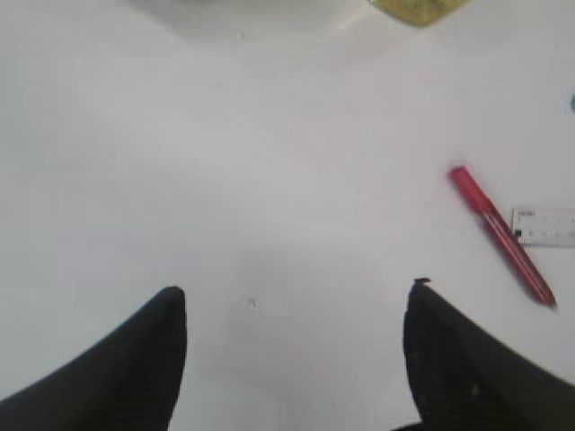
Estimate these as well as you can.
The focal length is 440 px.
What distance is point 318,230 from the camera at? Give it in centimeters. Maybe 30.5 centimetres.
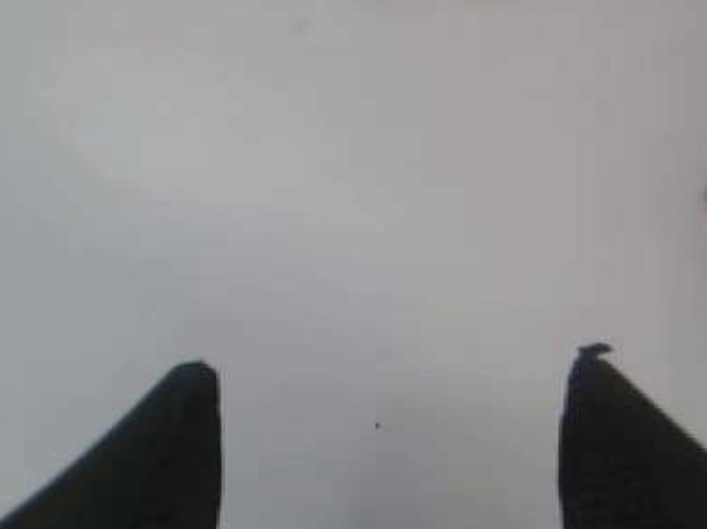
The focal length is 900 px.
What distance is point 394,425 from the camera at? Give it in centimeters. Maybe 32.9 centimetres.
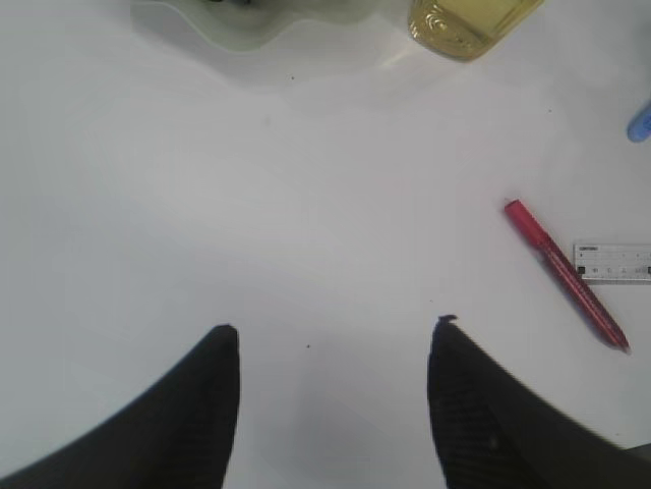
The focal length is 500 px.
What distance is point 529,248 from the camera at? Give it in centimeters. Maybe 35.4 centimetres.
